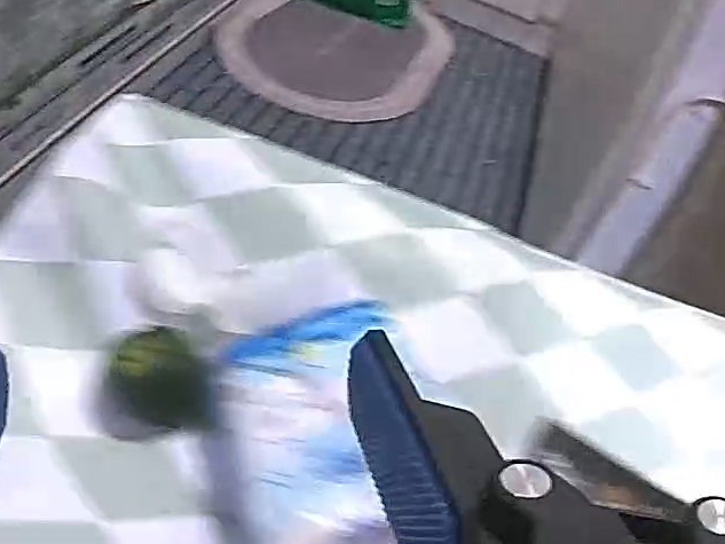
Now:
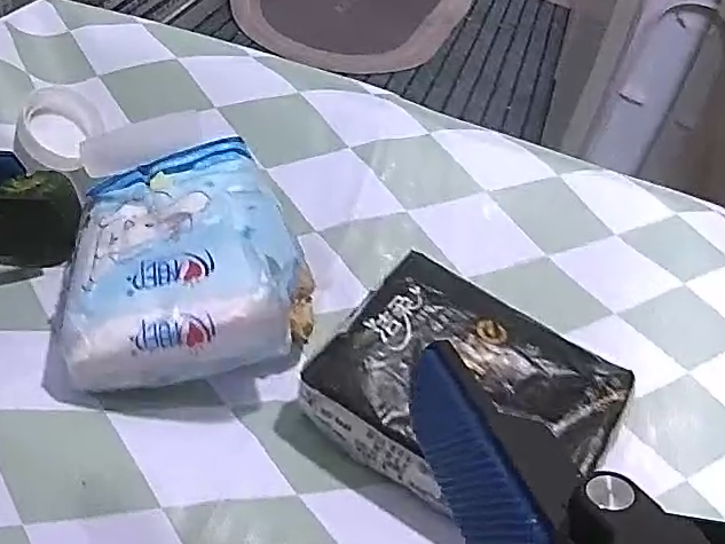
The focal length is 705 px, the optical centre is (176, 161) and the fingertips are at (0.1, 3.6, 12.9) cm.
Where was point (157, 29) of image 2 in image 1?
[250, 145]
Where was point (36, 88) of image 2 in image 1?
[141, 216]
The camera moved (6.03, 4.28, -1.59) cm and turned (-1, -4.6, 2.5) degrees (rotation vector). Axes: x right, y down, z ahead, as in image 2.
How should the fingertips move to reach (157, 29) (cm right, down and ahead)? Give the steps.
Same point in image 1: (250, 145)
Lens distortion: small
Corrected for the turn = (250, 145) rotated by (1, 4.6, -2.5) degrees = (307, 128)
Disparity in x = 307 − 157 = 150 px
Pixels from centre = 307 − 176 = 131 px
Depth = (focal length × move right − pixels from centre × move ahead) / disparity = (705 × 6.03 − 131 × (-1.59)) / 150 = (4251.15 − (-208.29)) / 150 = 4459.44 / 150 = 29.7 cm
Right of the camera = (x − centre x) × depth / focal length = (157 − 176) × 29.7 / 705 = -0.8 cm
Down from the camera = (y − centre y) × depth / focal length = (29 − 161) × 29.7 / 705 = -5.6 cm
From the fingertips = (right, down, depth) − fingertips = (-0.8, -5.6, 29.7) − (0.1, 3.6, 12.9) = (-0.9, -9.2, 16.8) cm
Between the fingers? no
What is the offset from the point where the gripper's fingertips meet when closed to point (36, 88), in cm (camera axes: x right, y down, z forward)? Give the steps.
Same point in image 1: (141, 216)
Lens distortion: small
Corrected for the turn = (141, 216) rotated by (1, 4.6, -2.5) degrees = (200, 204)
Disparity in x = 200 − 36 = 164 px
Pixels from centre = 200 − 176 = 24 px
Depth = (focal length × move right − pixels from centre × move ahead) / disparity = (705 × 6.03 − 24 × (-1.59)) / 164 = (4251.15 − (-38.16)) / 164 = 4289.31 / 164 = 26.2 cm
Right of the camera = (x − centre x) × depth / focal length = (36 − 176) × 26.2 / 705 = -5.2 cm
Down from the camera = (y − centre y) × depth / focal length = (88 − 161) × 26.2 / 705 = -2.7 cm
From the fingertips = (right, down, depth) − fingertips = (-5.2, -2.7, 26.2) − (0.1, 3.6, 12.9) = (-5.3, -6.3, 13.3) cm
Between the fingers? no
